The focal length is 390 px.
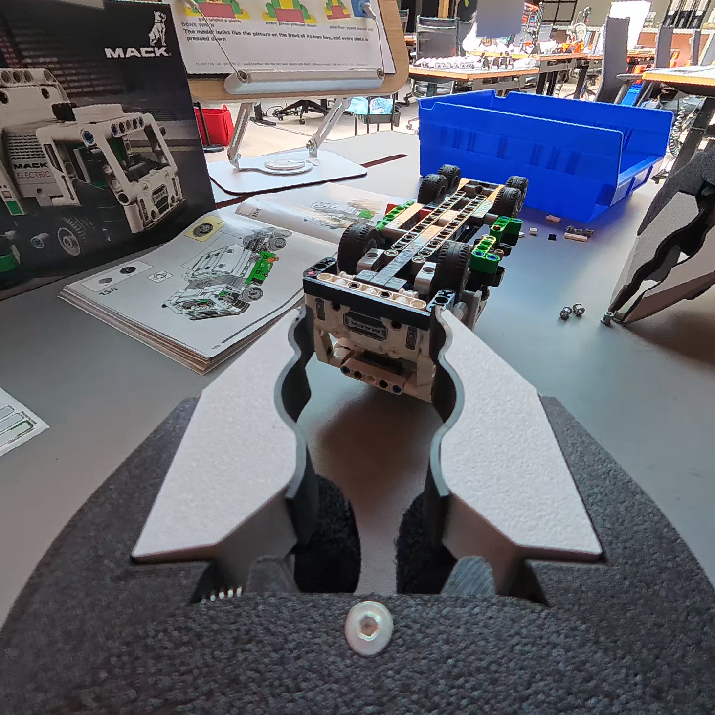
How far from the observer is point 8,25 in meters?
0.276

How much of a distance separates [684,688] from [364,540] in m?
0.146

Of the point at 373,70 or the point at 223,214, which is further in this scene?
the point at 373,70

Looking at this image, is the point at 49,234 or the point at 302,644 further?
the point at 49,234

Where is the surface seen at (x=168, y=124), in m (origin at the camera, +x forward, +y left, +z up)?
(0.377, 0.176, 0.218)

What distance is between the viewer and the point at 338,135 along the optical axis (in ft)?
12.302

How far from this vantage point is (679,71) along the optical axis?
2.354 m

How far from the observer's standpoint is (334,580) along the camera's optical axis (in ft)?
0.549

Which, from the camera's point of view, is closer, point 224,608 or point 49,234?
point 224,608

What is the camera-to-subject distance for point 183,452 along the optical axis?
0.081 meters

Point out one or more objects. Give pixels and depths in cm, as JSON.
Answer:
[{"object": "grey table", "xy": [667, 444], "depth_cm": 21.9}, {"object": "open instruction booklet", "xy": [210, 281], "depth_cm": 34.9}, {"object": "document stand", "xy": [281, 37], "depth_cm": 46.7}, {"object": "blue bin", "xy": [541, 149], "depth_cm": 46.4}, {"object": "lego truck chassis", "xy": [418, 251], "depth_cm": 21.1}]

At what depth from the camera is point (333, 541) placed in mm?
178

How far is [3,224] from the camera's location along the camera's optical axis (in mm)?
315

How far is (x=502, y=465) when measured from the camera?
2.97 inches

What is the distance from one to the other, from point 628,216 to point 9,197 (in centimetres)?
64.5

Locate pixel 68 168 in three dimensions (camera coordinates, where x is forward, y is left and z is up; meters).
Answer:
(0.331, 0.234, 0.154)

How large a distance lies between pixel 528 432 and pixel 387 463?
137 mm

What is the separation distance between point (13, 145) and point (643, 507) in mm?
424
